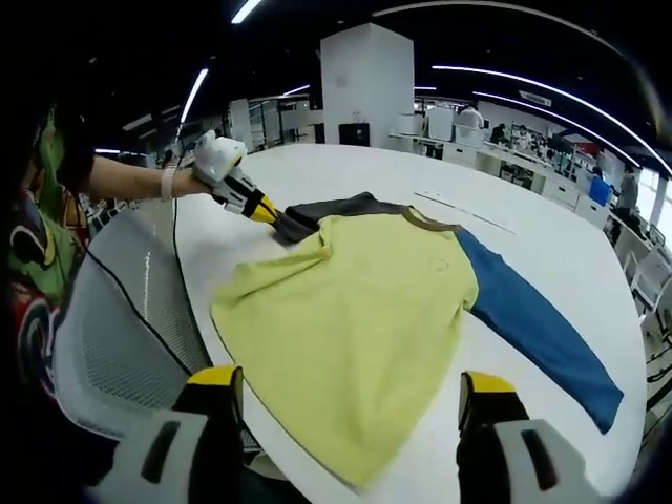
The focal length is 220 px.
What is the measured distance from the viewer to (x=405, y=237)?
376mm

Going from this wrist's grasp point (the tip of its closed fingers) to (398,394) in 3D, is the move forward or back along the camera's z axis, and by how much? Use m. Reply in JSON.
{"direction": "forward", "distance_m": 0.045}

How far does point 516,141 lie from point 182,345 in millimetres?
6212

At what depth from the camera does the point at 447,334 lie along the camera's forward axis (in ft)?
0.720

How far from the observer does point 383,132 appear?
2.517 m

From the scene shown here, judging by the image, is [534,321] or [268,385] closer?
[268,385]

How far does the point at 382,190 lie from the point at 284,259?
380 mm

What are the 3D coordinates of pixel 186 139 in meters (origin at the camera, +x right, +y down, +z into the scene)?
(-4.037, -3.252, 3.725)

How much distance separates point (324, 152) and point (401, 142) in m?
1.980

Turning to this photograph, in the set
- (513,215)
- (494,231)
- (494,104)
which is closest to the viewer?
(494,231)

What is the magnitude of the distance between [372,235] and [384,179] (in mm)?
391

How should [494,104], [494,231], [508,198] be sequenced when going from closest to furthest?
[494,231] < [508,198] < [494,104]

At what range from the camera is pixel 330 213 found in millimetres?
453

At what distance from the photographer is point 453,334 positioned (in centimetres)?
21.9

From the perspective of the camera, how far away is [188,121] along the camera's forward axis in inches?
139.39

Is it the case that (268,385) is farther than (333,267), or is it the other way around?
(333,267)

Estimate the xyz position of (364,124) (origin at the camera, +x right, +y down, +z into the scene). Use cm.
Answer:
(21.3, -180.0, 233.5)

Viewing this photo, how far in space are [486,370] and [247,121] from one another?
252.44 inches

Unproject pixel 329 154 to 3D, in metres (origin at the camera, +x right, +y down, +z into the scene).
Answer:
(-0.101, -0.619, 1.089)

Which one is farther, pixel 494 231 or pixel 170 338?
pixel 494 231

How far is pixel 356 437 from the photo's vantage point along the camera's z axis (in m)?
0.143

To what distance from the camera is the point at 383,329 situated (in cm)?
23.2

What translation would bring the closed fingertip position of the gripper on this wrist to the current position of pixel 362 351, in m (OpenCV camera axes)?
(0.004, 0.027, 0.084)

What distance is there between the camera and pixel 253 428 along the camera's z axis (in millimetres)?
145

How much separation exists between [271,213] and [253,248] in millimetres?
72

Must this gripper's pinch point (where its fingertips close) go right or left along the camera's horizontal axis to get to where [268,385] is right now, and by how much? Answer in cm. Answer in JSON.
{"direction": "left", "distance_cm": 8.7}

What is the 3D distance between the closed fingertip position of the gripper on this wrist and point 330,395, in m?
0.080
